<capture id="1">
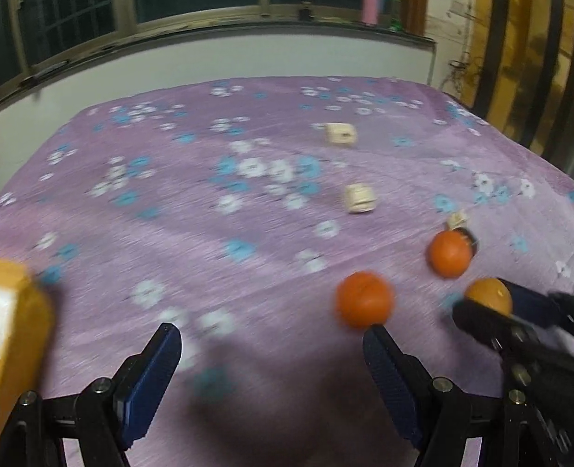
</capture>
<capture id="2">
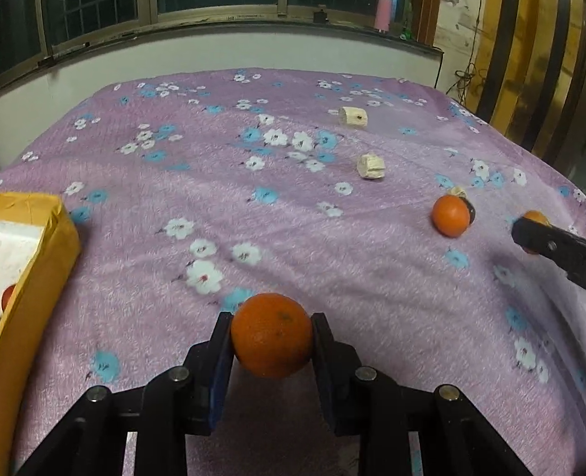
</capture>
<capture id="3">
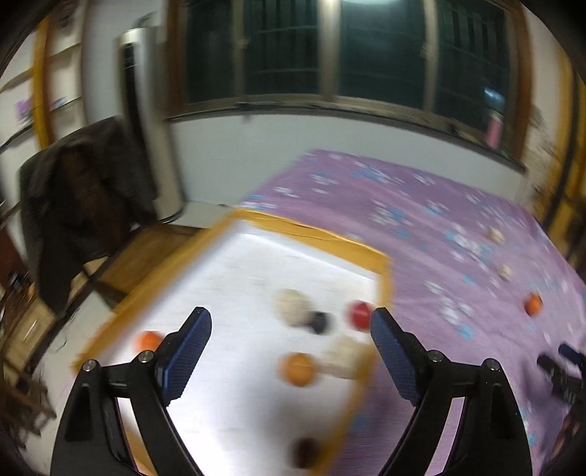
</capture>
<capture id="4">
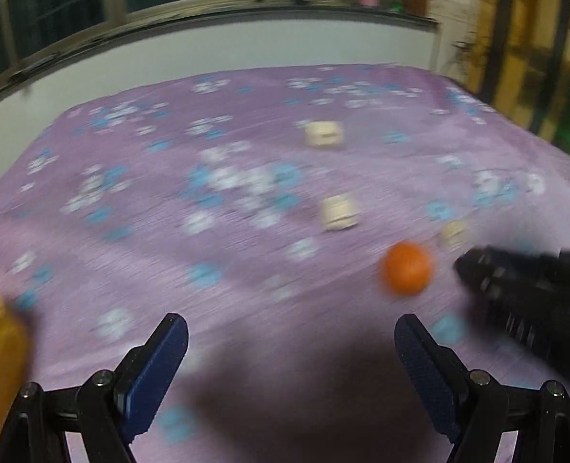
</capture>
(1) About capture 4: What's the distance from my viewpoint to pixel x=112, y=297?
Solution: 173 mm
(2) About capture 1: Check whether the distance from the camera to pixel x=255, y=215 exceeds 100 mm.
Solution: yes
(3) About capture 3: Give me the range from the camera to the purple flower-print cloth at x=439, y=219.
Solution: 366 mm
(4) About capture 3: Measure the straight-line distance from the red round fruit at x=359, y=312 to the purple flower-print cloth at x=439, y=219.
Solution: 297 mm
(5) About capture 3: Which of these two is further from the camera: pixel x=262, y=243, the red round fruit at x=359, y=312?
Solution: pixel x=262, y=243
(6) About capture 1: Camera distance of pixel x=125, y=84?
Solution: 950 mm
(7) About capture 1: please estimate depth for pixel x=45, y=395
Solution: 108 mm
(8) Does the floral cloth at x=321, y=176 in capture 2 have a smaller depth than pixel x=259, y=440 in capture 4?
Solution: no
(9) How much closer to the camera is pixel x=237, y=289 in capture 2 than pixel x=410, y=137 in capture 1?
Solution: 169 mm
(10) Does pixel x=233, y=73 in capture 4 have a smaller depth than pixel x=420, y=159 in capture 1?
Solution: no
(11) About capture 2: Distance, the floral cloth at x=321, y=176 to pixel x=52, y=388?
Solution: 253 mm
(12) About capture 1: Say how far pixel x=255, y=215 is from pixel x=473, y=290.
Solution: 163 mm
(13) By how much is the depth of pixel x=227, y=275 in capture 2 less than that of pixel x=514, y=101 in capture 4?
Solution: 698 mm
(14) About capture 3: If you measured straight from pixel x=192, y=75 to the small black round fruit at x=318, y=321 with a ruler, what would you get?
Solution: 1965 mm
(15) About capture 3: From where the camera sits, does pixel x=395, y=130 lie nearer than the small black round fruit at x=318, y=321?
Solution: no
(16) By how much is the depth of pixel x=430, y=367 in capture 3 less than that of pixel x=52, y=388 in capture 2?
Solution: 33 mm
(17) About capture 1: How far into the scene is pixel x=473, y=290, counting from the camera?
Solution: 138 mm
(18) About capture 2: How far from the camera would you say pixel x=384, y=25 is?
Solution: 904 mm
